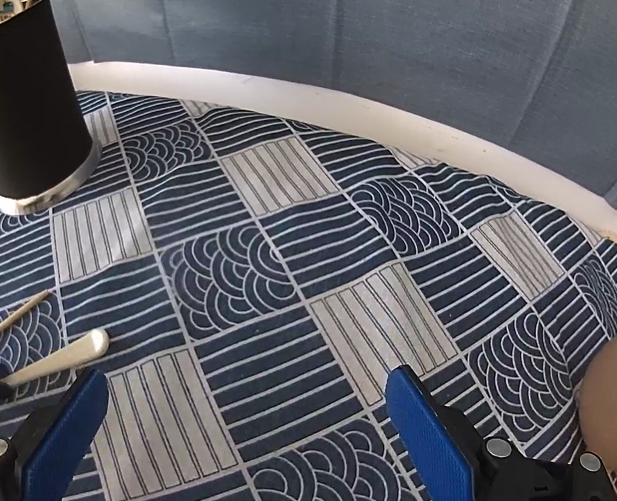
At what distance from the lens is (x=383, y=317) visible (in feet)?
0.729

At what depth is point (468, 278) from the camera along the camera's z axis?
249 mm

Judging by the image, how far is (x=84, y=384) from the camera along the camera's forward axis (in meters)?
0.087

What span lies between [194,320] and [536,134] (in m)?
0.358

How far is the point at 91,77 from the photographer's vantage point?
15.75 inches

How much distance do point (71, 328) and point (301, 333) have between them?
0.466ft

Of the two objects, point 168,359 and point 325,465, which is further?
point 168,359

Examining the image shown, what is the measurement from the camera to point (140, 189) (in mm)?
270

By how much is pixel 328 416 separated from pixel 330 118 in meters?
0.284

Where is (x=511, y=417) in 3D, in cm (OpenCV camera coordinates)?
(12.9, 9.7, 18.8)

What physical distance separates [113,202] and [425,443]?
26.6 centimetres

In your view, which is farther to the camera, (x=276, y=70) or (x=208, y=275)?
(x=276, y=70)

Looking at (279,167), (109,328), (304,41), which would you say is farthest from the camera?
(304,41)

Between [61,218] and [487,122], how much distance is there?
39.9cm

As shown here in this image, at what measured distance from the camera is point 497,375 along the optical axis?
0.205 m

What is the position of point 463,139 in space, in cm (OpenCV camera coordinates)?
(16.3, -11.4, 35.0)

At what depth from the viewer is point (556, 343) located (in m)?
0.220

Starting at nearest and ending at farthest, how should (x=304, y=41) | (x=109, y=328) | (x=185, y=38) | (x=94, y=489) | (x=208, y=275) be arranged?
(x=94, y=489), (x=109, y=328), (x=208, y=275), (x=304, y=41), (x=185, y=38)

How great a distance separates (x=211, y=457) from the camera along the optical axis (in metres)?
0.162

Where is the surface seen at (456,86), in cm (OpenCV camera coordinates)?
(14.8, -15.6, 31.6)

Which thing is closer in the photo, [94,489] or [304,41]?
[94,489]

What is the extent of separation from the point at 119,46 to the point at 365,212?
38.3cm

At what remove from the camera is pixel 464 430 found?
81 millimetres
